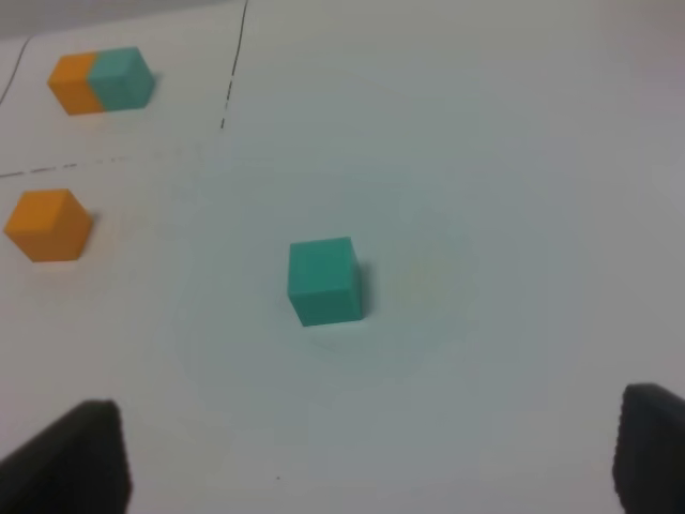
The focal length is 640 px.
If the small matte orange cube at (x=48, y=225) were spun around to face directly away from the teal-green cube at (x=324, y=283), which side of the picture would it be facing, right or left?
left
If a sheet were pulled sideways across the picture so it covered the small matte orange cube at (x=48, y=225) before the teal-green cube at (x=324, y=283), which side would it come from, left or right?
left
